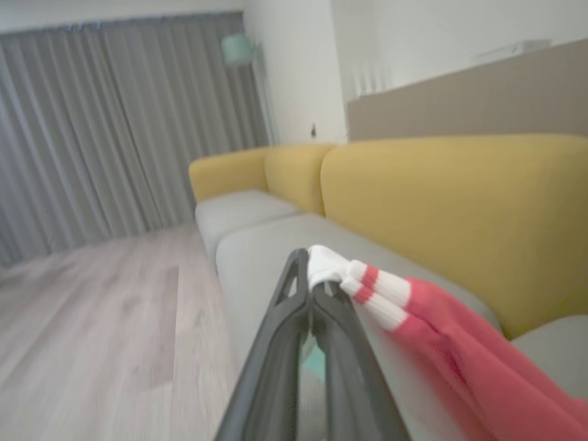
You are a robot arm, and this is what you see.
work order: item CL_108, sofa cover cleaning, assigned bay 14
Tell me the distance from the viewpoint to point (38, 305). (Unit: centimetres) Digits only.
193

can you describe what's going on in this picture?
a dark gripper is holding a red and white striped piece of fabric in a living room. behind it is a long sofa with a grey seat and yellow backrests, next to a pale wood-look floor. grey curtains and a pale green lamp are at the far end of the room.

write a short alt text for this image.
a gripper holds a red and white cloth in front of a yellow and grey sofa.

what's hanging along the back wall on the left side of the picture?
long grey curtains

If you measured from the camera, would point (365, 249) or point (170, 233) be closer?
point (365, 249)

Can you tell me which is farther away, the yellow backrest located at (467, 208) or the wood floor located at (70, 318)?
wood floor

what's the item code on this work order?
the item code is CL_108.

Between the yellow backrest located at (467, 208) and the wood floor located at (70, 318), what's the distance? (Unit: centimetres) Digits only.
204

